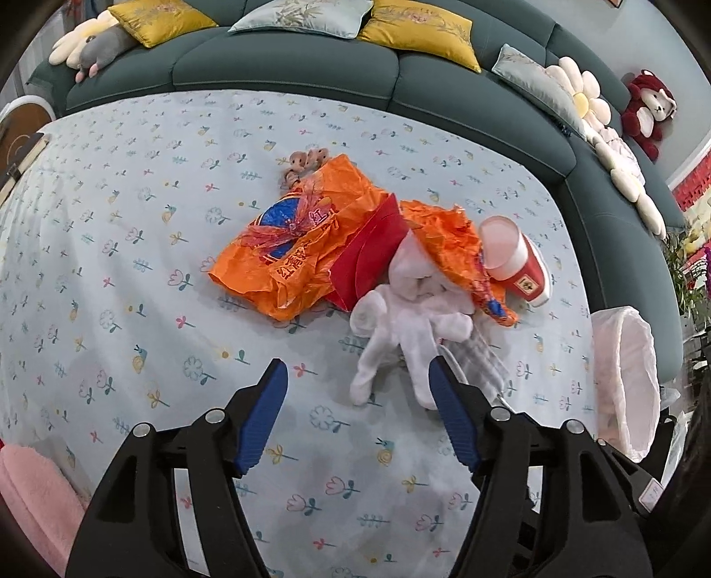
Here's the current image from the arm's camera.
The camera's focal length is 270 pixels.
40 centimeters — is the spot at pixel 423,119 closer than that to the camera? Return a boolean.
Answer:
false
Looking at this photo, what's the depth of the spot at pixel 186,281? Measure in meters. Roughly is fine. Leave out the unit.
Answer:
0.19
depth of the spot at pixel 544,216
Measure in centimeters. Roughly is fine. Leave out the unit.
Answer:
33
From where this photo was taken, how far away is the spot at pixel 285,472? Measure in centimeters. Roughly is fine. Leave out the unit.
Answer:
15
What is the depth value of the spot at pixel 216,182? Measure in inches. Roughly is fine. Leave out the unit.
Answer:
9
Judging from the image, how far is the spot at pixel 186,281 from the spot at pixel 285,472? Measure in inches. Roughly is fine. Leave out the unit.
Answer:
6
